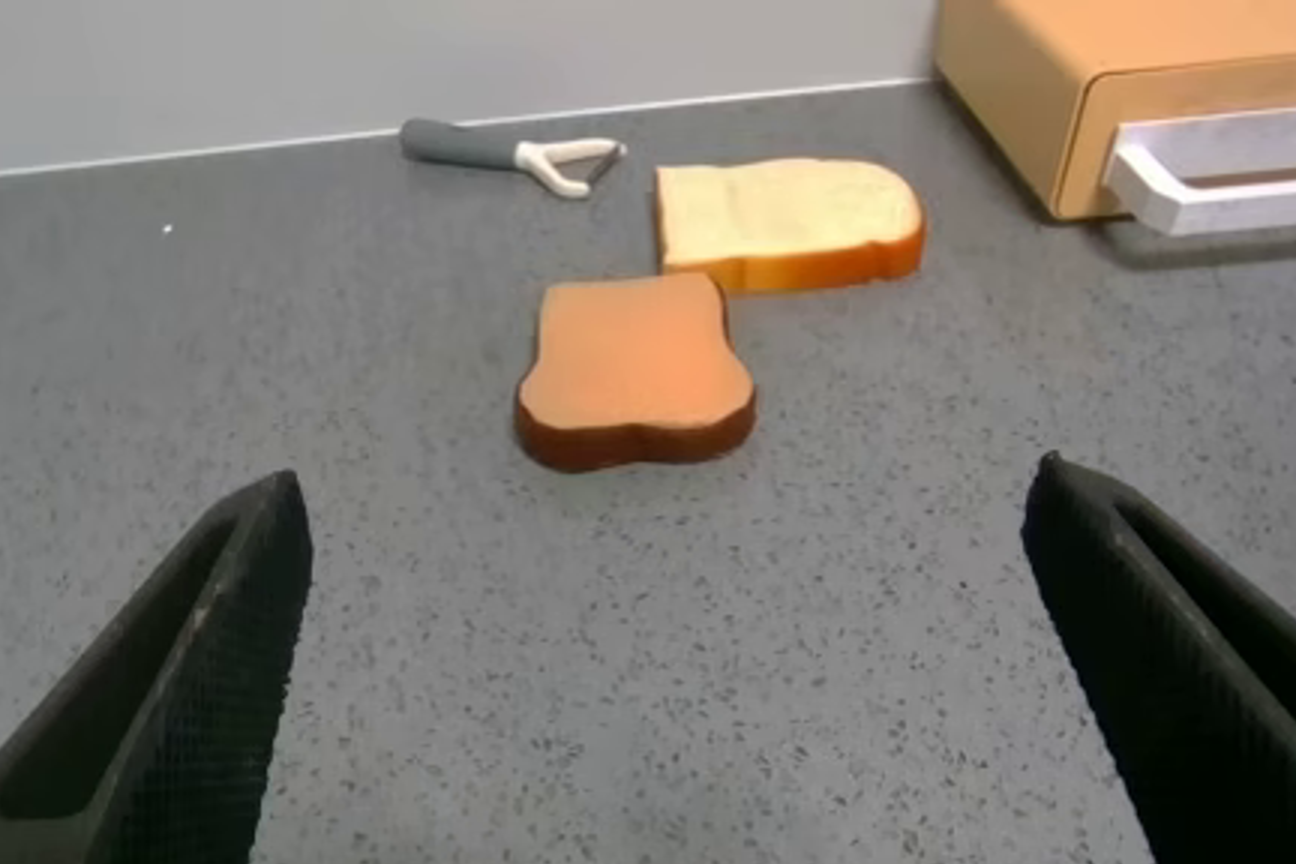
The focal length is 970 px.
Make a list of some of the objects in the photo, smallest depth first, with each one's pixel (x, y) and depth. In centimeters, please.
brown toy bread slice: [628, 370], 40.0 cm
brown toy bread slice: [775, 223], 48.1 cm
gray and white tool: [421, 139], 60.4 cm

